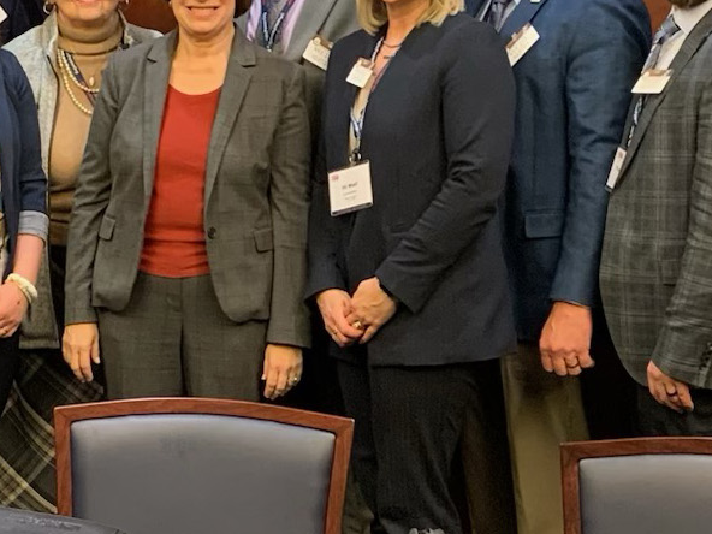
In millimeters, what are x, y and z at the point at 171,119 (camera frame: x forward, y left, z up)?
(3419, 414, 330)

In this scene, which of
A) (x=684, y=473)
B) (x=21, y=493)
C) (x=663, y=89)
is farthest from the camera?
(x=21, y=493)

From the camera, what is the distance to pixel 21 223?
3417mm

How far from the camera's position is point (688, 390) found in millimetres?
3310

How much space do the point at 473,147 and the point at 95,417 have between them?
3.63ft

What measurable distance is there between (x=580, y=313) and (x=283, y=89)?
82cm

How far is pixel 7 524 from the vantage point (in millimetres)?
2025

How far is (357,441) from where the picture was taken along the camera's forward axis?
3515mm

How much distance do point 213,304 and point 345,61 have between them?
61 cm

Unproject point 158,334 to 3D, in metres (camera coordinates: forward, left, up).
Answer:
(3.43, 0.44, -0.15)

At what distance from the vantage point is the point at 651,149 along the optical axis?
10.8ft

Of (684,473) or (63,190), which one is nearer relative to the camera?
(684,473)

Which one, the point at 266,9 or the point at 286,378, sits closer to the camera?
the point at 286,378

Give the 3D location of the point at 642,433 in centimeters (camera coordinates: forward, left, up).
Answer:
(362, -66, -38)

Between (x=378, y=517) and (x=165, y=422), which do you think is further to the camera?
(x=378, y=517)

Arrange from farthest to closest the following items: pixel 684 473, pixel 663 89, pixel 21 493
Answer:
1. pixel 21 493
2. pixel 663 89
3. pixel 684 473

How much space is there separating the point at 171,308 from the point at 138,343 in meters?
0.11

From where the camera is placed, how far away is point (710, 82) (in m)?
3.22

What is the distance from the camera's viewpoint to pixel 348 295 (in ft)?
11.0

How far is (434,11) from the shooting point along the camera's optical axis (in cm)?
330

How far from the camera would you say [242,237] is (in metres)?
3.38

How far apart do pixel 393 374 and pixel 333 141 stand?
524 mm

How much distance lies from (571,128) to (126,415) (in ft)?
4.73
